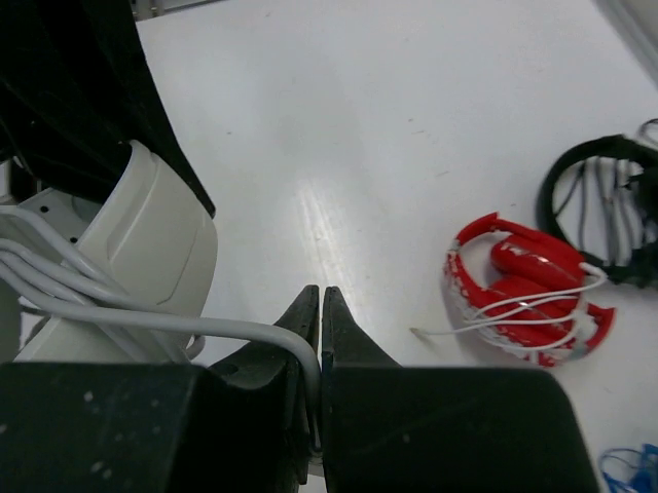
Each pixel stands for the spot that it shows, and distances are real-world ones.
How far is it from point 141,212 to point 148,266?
0.069ft

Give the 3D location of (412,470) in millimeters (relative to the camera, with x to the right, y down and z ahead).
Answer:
(5, 16, 29)

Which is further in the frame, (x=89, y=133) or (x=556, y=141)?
(x=556, y=141)

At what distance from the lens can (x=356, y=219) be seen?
1.518ft

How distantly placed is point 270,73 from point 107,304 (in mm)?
488

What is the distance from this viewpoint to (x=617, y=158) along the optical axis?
0.453 m

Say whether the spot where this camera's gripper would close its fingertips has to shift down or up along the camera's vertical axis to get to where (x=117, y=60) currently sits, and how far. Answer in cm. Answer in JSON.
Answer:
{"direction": "up", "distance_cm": 9.2}

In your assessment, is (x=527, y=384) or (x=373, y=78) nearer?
(x=527, y=384)

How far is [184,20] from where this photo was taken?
58.0 centimetres

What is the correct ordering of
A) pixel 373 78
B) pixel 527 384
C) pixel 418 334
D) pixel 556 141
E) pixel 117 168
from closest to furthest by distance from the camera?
1. pixel 527 384
2. pixel 117 168
3. pixel 418 334
4. pixel 556 141
5. pixel 373 78

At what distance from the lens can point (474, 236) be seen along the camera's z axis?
1.408ft

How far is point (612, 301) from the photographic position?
1.393 ft

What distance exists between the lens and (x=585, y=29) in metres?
0.561

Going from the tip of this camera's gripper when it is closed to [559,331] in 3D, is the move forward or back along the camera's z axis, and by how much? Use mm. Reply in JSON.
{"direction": "forward", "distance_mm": 187}

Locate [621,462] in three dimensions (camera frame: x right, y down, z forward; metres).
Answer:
(0.263, 0.203, 0.370)

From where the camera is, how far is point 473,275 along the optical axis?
0.435 m

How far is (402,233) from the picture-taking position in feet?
1.496

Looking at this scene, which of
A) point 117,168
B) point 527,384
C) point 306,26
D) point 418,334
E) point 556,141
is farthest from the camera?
point 306,26

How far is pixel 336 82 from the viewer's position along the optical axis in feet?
1.750

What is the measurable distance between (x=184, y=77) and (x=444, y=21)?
372 mm

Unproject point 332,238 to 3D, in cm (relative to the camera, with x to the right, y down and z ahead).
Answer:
(-0.6, -0.5, 45.5)

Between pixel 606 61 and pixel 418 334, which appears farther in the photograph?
pixel 606 61

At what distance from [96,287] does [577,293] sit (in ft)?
1.203

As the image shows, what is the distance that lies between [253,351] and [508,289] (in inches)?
12.85

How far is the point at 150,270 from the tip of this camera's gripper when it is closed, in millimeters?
65

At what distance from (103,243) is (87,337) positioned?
0.032 metres

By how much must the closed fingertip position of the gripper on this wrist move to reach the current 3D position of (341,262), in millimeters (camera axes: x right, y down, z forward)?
(10, 2, 296)
